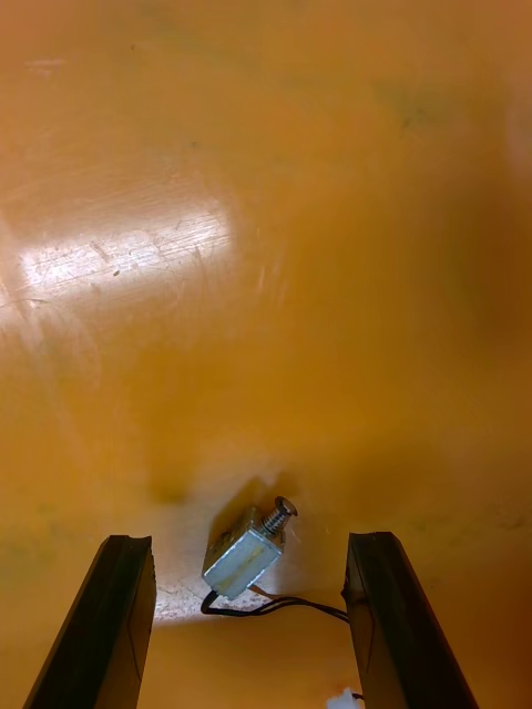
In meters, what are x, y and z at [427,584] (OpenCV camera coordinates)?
(0.047, 0.066, 0.118)

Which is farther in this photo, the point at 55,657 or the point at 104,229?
the point at 104,229

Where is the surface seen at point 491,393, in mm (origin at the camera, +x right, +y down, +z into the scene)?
(57, 12, 104)

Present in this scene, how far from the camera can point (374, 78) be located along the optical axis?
90 millimetres

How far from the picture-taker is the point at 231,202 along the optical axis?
97mm

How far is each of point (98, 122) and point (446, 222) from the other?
0.261 feet

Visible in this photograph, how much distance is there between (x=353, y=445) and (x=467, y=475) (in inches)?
1.19

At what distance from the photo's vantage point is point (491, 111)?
0.297 ft

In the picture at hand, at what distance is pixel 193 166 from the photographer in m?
0.095

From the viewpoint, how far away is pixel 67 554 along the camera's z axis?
0.394ft

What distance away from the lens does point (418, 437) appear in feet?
0.353

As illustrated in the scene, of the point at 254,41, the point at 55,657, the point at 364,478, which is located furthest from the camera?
the point at 364,478

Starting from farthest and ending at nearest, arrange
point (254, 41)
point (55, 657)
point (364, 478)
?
1. point (364, 478)
2. point (254, 41)
3. point (55, 657)

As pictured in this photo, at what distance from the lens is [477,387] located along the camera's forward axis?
0.342 ft

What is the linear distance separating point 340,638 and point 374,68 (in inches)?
5.72

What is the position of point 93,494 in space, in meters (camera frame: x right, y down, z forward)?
(-0.043, 0.040, 0.115)

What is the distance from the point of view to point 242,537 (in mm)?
105

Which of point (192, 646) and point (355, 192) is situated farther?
point (192, 646)

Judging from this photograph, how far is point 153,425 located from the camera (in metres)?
0.110

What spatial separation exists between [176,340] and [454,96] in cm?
8.0

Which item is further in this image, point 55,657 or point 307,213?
point 307,213

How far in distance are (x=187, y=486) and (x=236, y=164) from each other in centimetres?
8.0

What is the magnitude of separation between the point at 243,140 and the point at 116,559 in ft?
0.304
